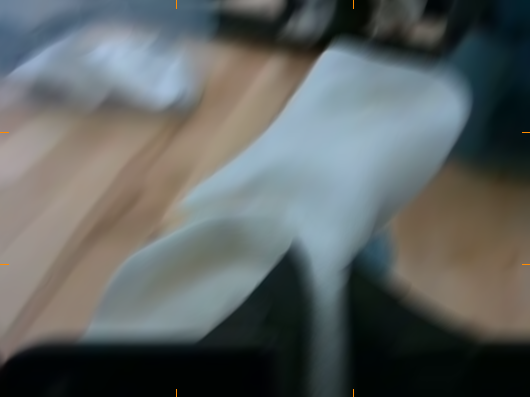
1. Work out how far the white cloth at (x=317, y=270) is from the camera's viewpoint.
86 mm.
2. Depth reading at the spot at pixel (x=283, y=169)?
118 mm.
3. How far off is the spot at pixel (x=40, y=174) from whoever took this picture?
311 mm.
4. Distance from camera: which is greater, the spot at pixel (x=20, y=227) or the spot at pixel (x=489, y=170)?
The spot at pixel (x=489, y=170).
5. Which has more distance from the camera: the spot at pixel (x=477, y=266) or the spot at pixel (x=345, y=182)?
The spot at pixel (x=477, y=266).
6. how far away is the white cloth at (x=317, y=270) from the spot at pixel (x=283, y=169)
42 mm.
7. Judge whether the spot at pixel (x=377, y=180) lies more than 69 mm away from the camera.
Yes.
